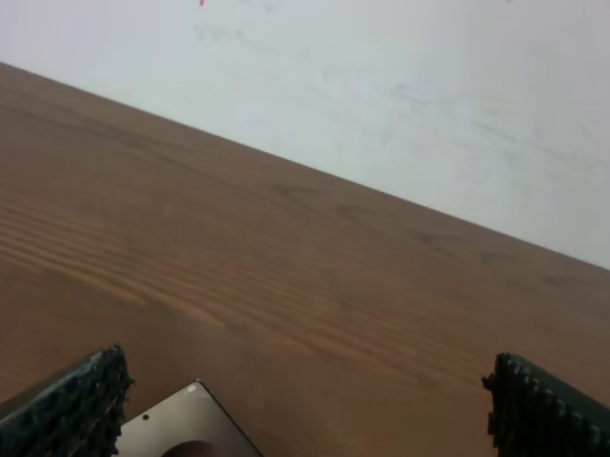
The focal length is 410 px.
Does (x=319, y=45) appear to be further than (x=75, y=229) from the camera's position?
Yes

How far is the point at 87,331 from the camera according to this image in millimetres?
275

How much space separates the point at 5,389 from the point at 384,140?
0.498 metres

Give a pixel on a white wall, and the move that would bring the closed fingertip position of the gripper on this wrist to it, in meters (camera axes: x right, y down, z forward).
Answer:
(442, 88), offset (0.181, -0.221, 0.447)

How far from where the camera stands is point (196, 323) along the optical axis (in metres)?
0.310

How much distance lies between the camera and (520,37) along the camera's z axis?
1.661 ft

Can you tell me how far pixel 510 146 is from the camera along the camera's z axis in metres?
0.577

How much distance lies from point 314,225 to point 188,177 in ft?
0.509

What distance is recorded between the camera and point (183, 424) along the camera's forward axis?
0.235m

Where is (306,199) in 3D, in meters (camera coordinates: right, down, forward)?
(0.003, -0.036, 0.525)

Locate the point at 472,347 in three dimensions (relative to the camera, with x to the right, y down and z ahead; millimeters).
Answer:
(160, 113, 388)

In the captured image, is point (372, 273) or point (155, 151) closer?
point (372, 273)

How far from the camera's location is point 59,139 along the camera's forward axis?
1.505ft

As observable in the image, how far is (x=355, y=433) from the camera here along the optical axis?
27.5 centimetres

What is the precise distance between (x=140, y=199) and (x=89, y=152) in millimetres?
98

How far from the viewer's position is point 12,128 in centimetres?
44.5

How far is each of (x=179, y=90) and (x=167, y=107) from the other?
3.2cm
